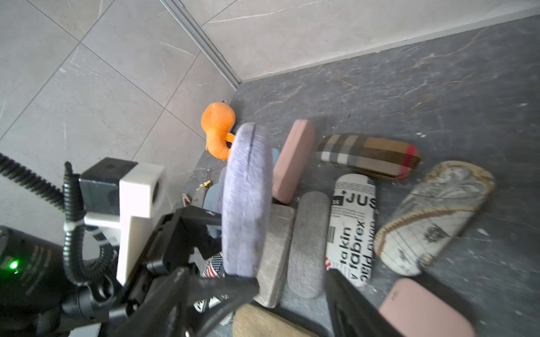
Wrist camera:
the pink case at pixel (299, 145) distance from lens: 14.7 in
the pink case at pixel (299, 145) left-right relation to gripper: Right
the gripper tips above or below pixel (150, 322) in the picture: Above
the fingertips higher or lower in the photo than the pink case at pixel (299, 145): Lower
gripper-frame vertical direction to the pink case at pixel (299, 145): Down
